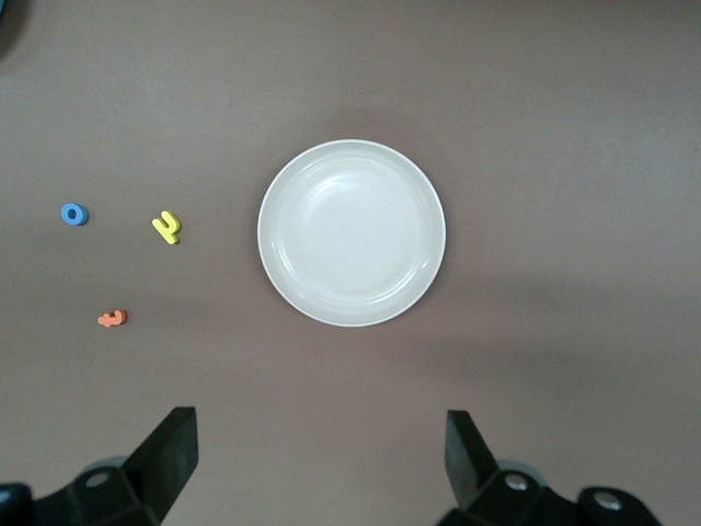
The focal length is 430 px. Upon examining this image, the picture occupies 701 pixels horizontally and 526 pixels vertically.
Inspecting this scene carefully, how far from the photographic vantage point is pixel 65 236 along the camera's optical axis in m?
0.49

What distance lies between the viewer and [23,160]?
0.48 meters

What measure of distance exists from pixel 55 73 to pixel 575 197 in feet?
1.90

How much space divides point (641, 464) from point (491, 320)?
25.7 centimetres

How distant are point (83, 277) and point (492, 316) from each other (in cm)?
48.0

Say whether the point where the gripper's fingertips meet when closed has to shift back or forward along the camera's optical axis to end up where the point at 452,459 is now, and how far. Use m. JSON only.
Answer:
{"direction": "back", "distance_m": 0.026}

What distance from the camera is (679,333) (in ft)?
1.55

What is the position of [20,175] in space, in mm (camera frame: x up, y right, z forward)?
(102, -381, 480)

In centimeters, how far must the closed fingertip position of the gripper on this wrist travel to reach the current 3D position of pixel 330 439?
38.9

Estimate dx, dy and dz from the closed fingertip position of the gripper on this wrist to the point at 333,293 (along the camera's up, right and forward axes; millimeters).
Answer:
(28, -11, 313)

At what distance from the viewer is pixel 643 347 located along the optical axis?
47.7 cm

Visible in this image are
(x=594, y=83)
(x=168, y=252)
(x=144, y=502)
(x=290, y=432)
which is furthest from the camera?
(x=290, y=432)

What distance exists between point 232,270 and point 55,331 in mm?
241

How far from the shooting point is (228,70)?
44.7cm

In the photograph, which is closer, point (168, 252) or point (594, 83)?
point (594, 83)

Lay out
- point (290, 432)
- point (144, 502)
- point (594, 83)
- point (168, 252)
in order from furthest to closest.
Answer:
point (290, 432) → point (168, 252) → point (594, 83) → point (144, 502)

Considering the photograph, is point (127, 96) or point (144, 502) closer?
point (144, 502)

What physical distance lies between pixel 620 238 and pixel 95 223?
0.59m

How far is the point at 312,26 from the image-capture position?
17.10 inches

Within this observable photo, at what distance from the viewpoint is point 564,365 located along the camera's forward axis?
485mm

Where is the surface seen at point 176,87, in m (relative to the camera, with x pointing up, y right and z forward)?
(0.191, -0.190, 0.453)

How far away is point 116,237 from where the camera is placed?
48.7 centimetres

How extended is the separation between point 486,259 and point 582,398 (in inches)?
7.98

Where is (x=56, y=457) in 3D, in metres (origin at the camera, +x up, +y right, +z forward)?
(-0.252, -0.388, 0.549)

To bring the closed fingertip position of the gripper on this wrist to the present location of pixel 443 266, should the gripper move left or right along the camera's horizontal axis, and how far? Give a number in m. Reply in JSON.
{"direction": "right", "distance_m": 0.111}

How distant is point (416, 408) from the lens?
0.51 meters

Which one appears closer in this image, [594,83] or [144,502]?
[144,502]
